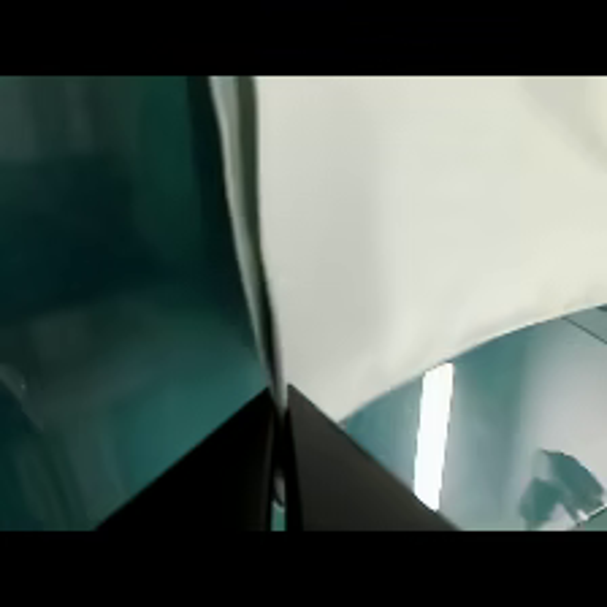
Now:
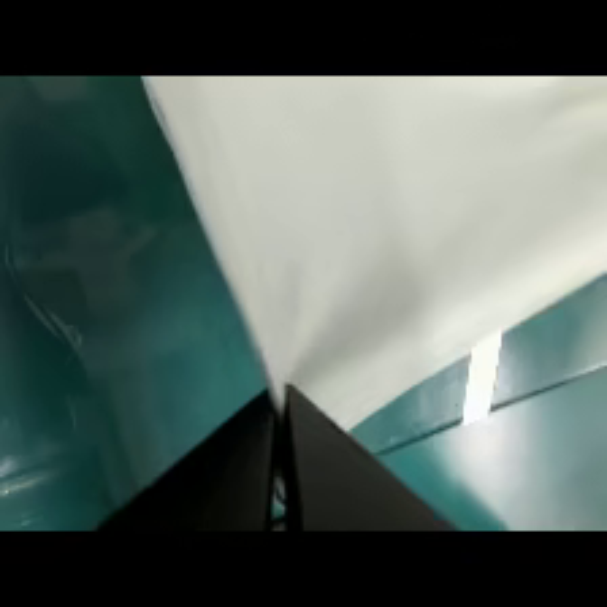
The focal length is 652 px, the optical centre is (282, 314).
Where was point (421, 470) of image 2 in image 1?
out of view
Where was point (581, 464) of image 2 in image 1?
out of view
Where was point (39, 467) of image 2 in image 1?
out of view
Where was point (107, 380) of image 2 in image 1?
out of view
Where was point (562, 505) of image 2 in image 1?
out of view
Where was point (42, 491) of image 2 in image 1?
out of view
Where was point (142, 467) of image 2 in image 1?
out of view
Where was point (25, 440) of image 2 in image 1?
out of view
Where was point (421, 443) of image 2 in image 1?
out of view
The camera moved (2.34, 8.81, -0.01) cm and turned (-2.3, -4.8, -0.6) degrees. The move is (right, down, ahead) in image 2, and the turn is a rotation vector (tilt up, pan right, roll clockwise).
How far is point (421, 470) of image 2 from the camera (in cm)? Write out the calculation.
In image 1: out of view, so can't triangulate
Depth by eye ~ 36.4 cm
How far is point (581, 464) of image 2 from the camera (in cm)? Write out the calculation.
In image 1: out of view, so can't triangulate
Depth by eye ~ 42.7 cm
